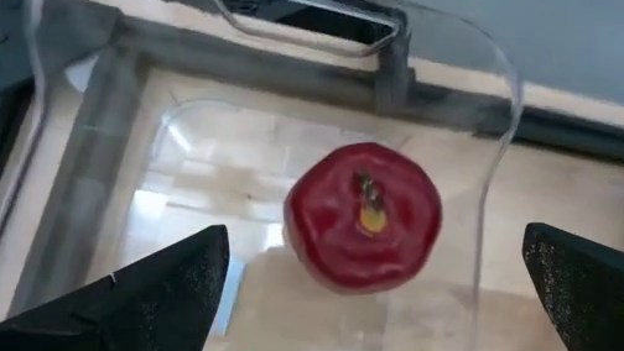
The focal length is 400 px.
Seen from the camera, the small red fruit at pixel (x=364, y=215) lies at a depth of 15.5 cm.
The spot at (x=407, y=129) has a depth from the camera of 24.9 cm.
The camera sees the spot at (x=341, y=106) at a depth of 24.7 cm.
